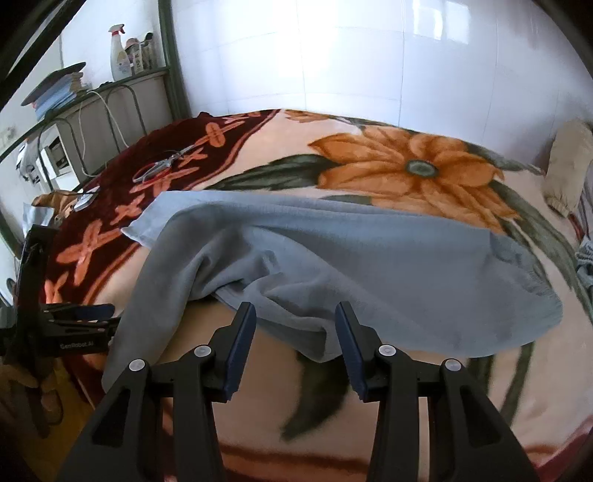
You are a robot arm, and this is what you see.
camera to the spot at pixel (272, 434) distance pls Answer: Somewhere near 0.133 metres.
Who's closer to the camera, the spot at pixel (274, 330) or the pants at (371, 267)? Answer: The spot at pixel (274, 330), it seems.
How far do you reckon the spot at pixel (338, 138) is from the pants at (371, 267)? Answer: That's roughly 0.404 metres.
What's the length of the vector from the spot at pixel (369, 156) to the spot at pixel (165, 247)? Answer: Estimated: 0.439 metres.
